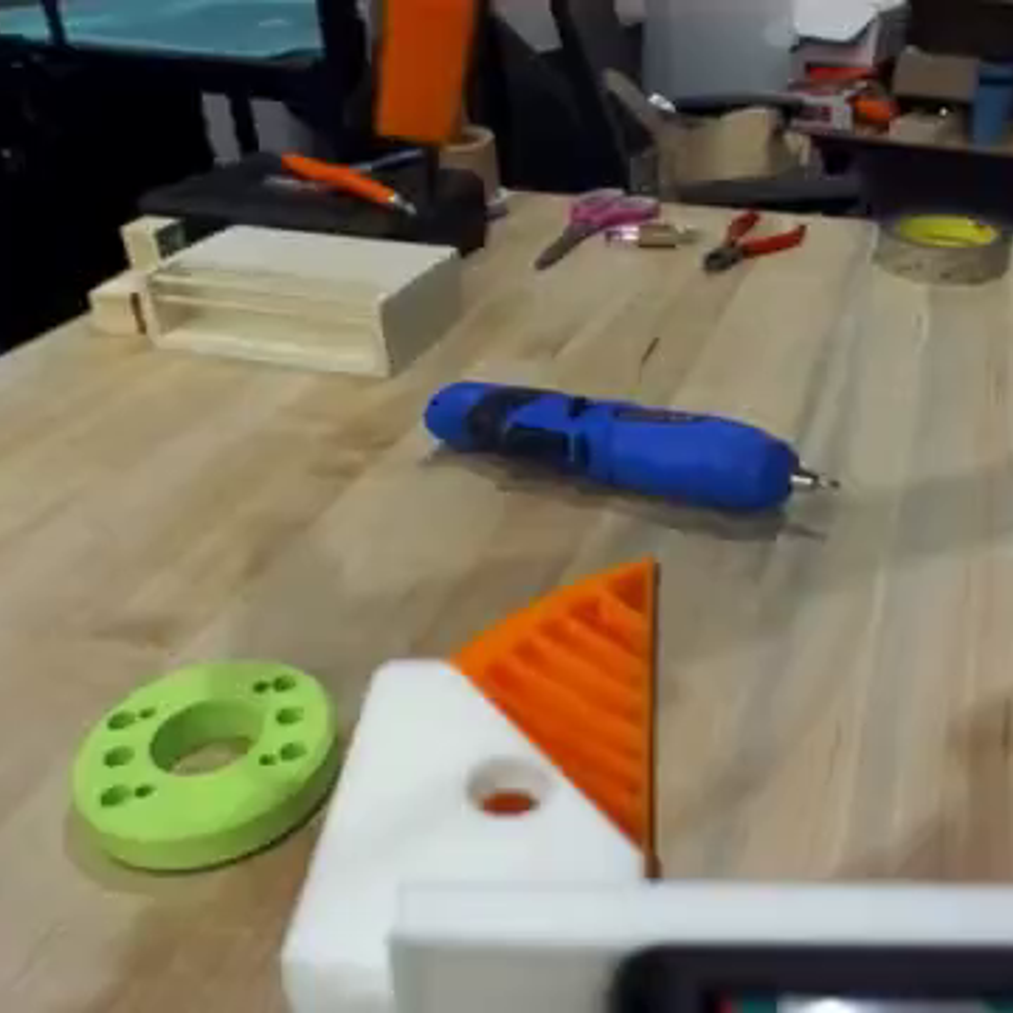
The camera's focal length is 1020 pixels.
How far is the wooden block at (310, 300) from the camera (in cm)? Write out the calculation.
Real size ≈ 20.8 cm
Edges: (145, 284), (456, 315)
Size in the image = √((456 − 145)² + (315 − 284)²) = 313 px
Distance from the camera = focal length × real size / size in the image = 1020 × 20.8 / 313 = 67.8 cm
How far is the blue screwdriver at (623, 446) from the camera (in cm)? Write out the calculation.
Real size ≈ 22.4 cm
Edges: (425, 413), (833, 481)
Size in the image = √((833 − 425)² + (481 − 413)²) = 414 px
Distance from the camera = focal length × real size / size in the image = 1020 × 22.4 / 414 = 55.2 cm
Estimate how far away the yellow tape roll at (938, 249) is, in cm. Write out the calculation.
Real size ≈ 10.1 cm
Edges: (876, 249), (1008, 249)
Size in the image = 1008 − 876 = 132 px
Distance from the camera = focal length × real size / size in the image = 1020 × 10.1 / 132 = 78.0 cm
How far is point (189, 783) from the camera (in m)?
0.345
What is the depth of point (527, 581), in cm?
47.5
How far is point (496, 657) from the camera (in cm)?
16.7
